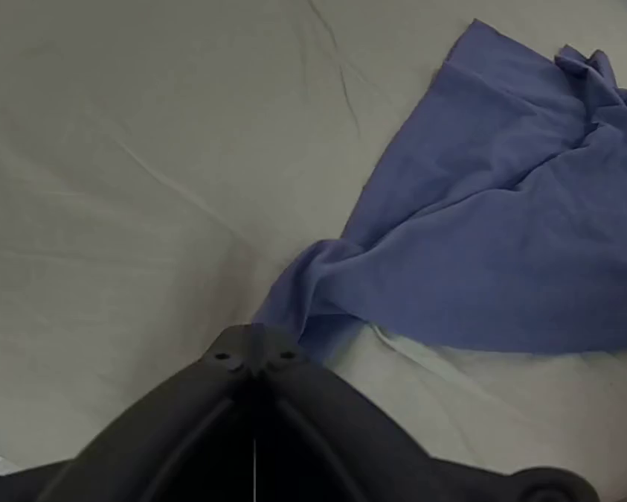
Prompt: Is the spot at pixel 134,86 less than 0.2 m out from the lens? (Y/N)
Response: N

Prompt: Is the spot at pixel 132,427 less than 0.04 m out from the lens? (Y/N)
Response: N

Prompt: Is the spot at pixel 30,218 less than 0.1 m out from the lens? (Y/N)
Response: N

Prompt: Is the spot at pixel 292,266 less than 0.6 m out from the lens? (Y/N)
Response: Y

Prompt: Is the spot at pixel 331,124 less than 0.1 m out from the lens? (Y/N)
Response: N

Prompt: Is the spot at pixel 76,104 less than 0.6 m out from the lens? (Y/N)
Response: Y

